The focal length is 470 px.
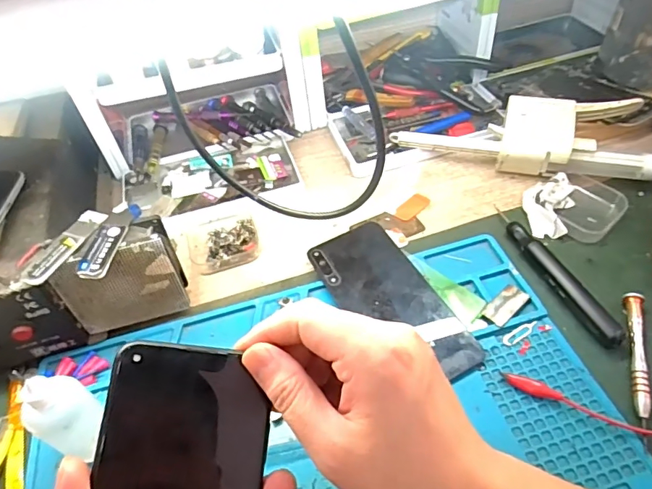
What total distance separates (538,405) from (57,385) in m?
0.306

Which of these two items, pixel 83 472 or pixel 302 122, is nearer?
pixel 83 472

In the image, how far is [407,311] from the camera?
0.364m

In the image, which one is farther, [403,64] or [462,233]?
[403,64]

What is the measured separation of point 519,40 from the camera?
0.622 metres

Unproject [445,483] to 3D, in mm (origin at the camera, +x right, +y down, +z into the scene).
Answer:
(50, 100, 198)

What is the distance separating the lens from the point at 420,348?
0.713 feet

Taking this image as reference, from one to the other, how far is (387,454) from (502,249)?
25.4 centimetres

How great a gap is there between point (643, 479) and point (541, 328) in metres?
0.107

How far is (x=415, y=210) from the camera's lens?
17.69 inches

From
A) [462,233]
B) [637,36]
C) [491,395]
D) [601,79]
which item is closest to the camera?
[491,395]

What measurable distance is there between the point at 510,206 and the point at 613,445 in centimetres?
22.1

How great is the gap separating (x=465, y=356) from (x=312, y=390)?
6.33 inches

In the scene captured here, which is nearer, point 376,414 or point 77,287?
point 376,414

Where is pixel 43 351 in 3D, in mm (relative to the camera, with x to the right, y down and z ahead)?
(-216, 82, 361)

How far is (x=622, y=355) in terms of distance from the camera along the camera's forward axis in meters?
0.333

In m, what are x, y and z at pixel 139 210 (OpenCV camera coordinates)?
(-0.188, -0.034, 0.477)

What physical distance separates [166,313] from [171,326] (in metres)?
0.012

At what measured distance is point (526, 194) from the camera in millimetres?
434

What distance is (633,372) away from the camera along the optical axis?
0.321 metres

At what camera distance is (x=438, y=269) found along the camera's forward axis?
39.2 cm

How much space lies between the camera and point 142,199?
0.491m

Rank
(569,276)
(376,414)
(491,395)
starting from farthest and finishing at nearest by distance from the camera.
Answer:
(569,276) → (491,395) → (376,414)
